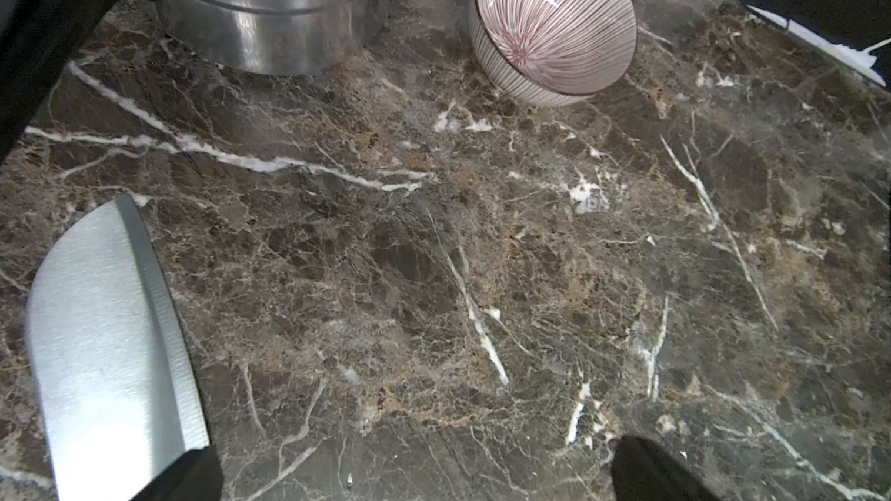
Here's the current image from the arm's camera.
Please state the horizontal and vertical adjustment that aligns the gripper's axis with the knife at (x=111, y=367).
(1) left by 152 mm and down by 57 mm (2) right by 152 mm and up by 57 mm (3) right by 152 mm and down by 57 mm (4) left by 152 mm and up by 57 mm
1
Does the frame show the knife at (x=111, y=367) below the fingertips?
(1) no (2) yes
1
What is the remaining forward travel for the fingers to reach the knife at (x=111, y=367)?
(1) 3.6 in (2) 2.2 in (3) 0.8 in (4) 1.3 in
1
